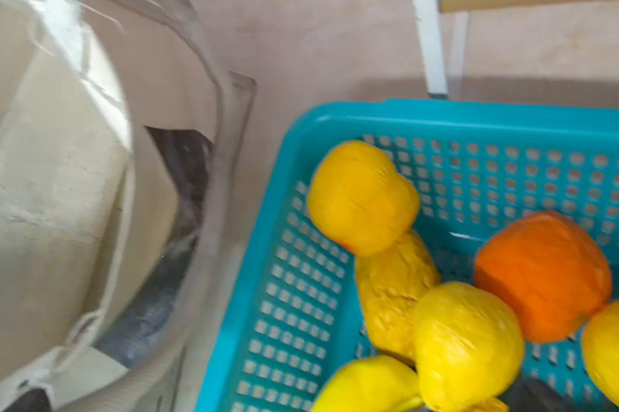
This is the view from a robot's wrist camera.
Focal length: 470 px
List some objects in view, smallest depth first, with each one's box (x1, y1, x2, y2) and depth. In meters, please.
orange fruit: [475, 212, 612, 342], 0.249 m
yellow lemon: [307, 141, 419, 257], 0.272 m
yellow lemon: [355, 229, 440, 362], 0.294 m

